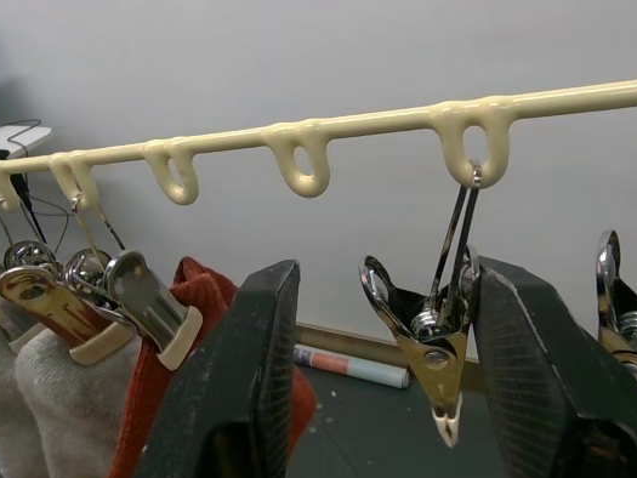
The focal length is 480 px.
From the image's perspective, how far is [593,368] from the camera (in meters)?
0.064

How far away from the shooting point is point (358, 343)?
109.4 centimetres

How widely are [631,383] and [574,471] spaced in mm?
14

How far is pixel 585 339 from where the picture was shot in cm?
6.8

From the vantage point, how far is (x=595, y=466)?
0.061m

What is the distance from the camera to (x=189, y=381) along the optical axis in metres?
0.068

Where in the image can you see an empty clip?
(428, 339)

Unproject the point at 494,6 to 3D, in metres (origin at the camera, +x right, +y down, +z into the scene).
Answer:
(0.246, -0.325, 0.634)

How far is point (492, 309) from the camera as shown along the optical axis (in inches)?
3.56

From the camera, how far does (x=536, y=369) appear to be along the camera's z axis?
2.69 inches

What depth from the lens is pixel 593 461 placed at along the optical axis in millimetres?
61

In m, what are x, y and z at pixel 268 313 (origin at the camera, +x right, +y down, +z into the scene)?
(-0.008, 0.012, 0.077)
